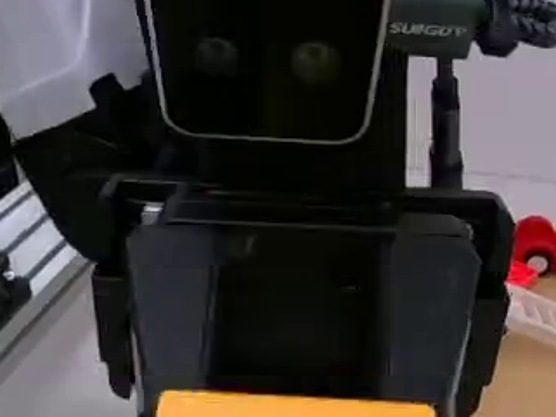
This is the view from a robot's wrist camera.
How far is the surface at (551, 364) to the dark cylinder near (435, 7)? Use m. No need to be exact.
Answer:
Around 0.45m.
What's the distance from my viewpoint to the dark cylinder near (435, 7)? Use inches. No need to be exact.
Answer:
That's 5in.
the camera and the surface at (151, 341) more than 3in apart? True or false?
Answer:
true
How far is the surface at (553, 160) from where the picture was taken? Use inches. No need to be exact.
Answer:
Estimated at 30in.
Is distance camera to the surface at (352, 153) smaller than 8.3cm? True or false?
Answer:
false
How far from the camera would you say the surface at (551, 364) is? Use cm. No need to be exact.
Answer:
51cm or so.
